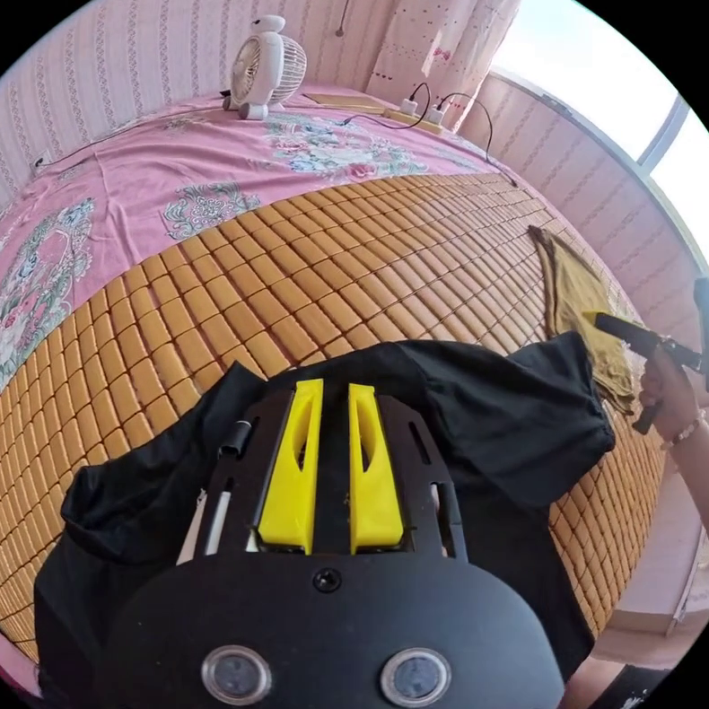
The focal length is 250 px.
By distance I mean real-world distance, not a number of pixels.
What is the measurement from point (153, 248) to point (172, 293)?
3.28 inches

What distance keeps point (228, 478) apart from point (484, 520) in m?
0.186

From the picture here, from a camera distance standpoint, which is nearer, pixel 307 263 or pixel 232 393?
pixel 232 393

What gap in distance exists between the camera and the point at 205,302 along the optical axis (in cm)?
18.9

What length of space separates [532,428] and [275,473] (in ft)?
0.702

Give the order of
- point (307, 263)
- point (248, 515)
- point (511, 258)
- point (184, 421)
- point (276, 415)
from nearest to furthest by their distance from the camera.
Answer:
point (248, 515) < point (276, 415) < point (184, 421) < point (307, 263) < point (511, 258)

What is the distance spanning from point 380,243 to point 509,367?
0.180 meters

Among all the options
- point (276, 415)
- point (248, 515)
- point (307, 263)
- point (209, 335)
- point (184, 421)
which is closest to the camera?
point (248, 515)

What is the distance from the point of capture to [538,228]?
372 mm

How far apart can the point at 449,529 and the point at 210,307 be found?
215 millimetres

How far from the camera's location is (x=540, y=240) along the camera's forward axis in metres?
0.366

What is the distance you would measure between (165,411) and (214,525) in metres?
0.132

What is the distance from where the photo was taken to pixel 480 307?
0.254m

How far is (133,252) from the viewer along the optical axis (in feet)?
0.654

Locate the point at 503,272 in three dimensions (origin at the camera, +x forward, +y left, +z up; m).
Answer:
(0.299, -0.199, 0.113)

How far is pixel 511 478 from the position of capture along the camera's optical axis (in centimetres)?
16.4

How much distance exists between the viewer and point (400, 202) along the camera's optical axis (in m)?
0.318

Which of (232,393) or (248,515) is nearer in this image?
(248,515)

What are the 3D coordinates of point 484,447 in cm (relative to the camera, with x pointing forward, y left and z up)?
(17.3, -10.2, -6.9)

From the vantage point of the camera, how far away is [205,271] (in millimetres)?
203

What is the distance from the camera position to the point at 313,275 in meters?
0.223

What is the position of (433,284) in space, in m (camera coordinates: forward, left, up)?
(0.252, -0.082, 0.072)

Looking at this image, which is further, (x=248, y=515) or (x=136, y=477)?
(x=136, y=477)
